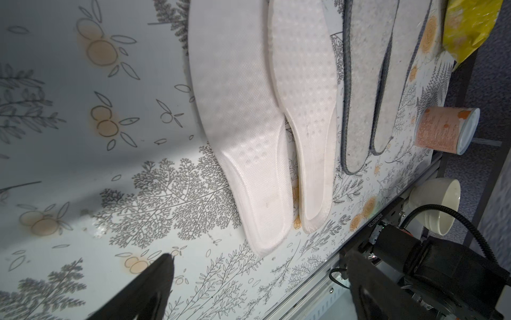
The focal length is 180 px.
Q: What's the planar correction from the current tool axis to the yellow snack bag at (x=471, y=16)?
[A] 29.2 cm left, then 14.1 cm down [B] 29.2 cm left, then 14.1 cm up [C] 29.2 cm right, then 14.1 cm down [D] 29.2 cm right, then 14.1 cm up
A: D
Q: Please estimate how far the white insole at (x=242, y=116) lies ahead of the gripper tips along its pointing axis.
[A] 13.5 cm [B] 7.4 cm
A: B
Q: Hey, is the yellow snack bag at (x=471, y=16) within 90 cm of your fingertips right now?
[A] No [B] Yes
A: B
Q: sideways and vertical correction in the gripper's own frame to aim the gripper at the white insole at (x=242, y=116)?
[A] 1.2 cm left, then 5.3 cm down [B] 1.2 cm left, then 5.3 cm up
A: B
